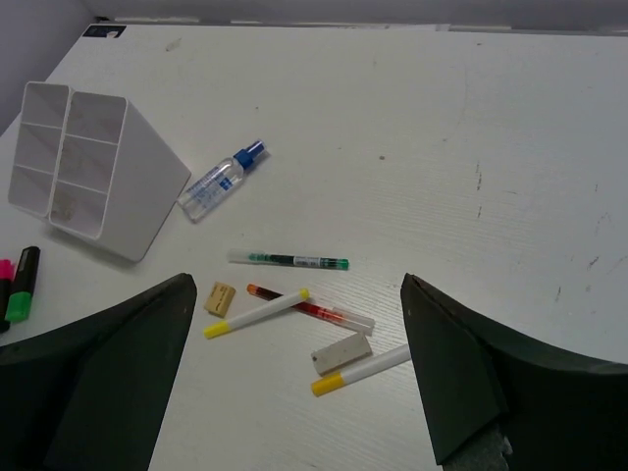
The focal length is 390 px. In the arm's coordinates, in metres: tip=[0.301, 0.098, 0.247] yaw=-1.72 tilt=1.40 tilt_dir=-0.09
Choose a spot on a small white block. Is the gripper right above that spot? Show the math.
Small white block: pixel (351, 348)
Where the gripper would land: (377, 379)
Error right in the image: about -0.020 m
Error up in the image: about 0.026 m
Image right, in the arm's axes = (cos(yaw), sin(yaw)) = (cos(-1.72), sin(-1.72)) = (-0.149, -0.989)
Image up, in the arm's axes = (-sin(yaw), cos(yaw)) = (0.989, -0.149)
Move = error right * image right + error up * image up = -0.020 * (-0.149, -0.989) + 0.026 * (0.989, -0.149) = (0.029, 0.016) m
Target = tip + move = (0.301, 0.098) + (0.029, 0.016) = (0.330, 0.114) m
Distance to move = sqrt(0.029^2 + 0.016^2) = 0.033 m
Lined up (within 0.02 m)? 0.033 >= 0.02, so no
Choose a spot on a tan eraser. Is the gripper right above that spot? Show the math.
Tan eraser: pixel (217, 304)
Where the gripper would land: (377, 379)
Error right in the image: about -0.165 m
Error up in the image: about 0.079 m
Image right, in the arm's axes = (cos(yaw), sin(yaw)) = (cos(-1.72), sin(-1.72)) = (-0.149, -0.989)
Image up, in the arm's axes = (-sin(yaw), cos(yaw)) = (0.989, -0.149)
Move = error right * image right + error up * image up = -0.165 * (-0.149, -0.989) + 0.079 * (0.989, -0.149) = (0.103, 0.151) m
Target = tip + move = (0.301, 0.098) + (0.103, 0.151) = (0.404, 0.249) m
Distance to move = sqrt(0.103^2 + 0.151^2) = 0.183 m
Lined up (within 0.02 m)? 0.183 >= 0.02, so no
